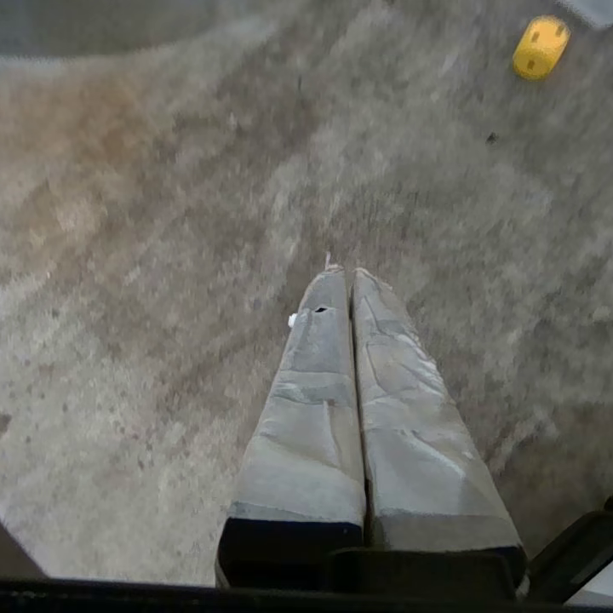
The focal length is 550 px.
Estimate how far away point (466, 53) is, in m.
0.71
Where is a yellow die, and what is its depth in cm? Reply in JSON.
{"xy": [542, 45], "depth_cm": 64.9}
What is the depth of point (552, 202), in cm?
66.5
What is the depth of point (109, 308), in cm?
65.3
